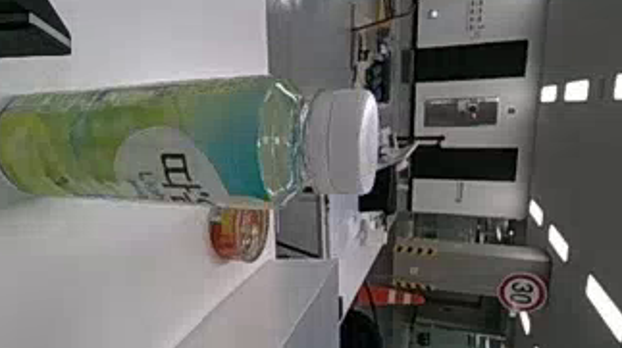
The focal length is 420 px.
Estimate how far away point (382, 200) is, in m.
1.512
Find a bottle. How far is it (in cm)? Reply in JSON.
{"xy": [228, 141], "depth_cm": 15.3}
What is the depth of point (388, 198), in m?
1.500
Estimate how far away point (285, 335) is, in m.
0.352
